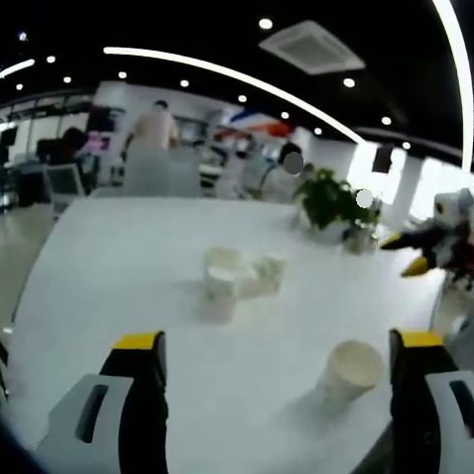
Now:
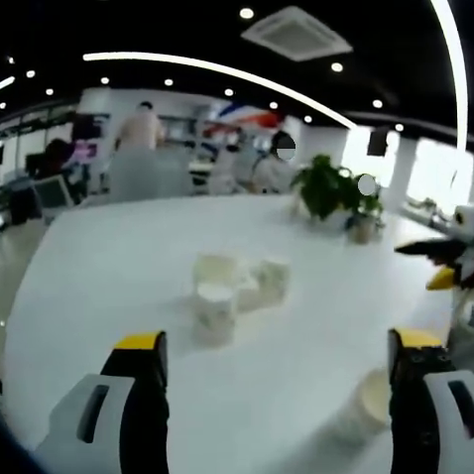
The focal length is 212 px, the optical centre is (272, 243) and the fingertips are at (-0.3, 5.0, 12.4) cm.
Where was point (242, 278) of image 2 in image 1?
[244, 268]
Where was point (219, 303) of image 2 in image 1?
[225, 282]
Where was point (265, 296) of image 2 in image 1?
[262, 287]
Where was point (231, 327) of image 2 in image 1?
[232, 309]
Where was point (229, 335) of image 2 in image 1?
[230, 316]
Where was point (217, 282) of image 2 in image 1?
[224, 267]
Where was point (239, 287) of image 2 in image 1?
[241, 274]
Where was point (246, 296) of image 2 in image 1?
[246, 285]
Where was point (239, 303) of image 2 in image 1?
[240, 289]
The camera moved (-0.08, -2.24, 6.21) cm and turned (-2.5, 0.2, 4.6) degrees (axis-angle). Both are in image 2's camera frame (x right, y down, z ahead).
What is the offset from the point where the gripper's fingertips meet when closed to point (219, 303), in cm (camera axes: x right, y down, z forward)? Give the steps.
Same point in image 1: (225, 282)
Lens distortion: small
With the camera's turn undone = (225, 282) rotated by (2.5, -0.2, -4.6) degrees = (227, 276)
Shift in y = 276 - 303 = -27 px
Pixels from centre = 276 - 243 = 33 px
Depth = (focal length * move down - pixels from centre * move ahead) / shift = (212 * (-2.24) - 33 * 6.21) / (-27) = (-474.88 - 204.93) / (-27) = -679.81 / (-27) = 25.2 cm
Right of the camera: about -6.7 cm
Down from the camera: about 7.5 cm
Offset = (right, down, depth) - fingertips = (-6.7, 7.5, 25.2) - (-0.3, 5.0, 12.4) = (-6.4, 2.5, 12.8) cm
If I closed now, would that point be between the fingertips? no
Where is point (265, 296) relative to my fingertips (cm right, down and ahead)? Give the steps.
Same point in image 1: (262, 287)
Lens distortion: small
With the camera's turn undone = (262, 287) rotated by (2.5, -0.2, -4.6) degrees = (265, 278)
Shift in y = 278 - 296 = -18 px
Pixels from centre = 278 - 243 = 35 px
Depth = (focal length * move down - pixels from centre * move ahead) / shift = (212 * (-2.24) - 35 * 6.21) / (-18) = (-474.88 - 217.35) / (-18) = -692.23 / (-18) = 38.5 cm
Right of the camera: about -1.3 cm
Down from the camera: about 9.8 cm
Offset = (right, down, depth) - fingertips = (-1.3, 9.8, 38.5) - (-0.3, 5.0, 12.4) = (-1.0, 4.8, 26.1) cm
If I closed now, would that point be between the fingertips? no
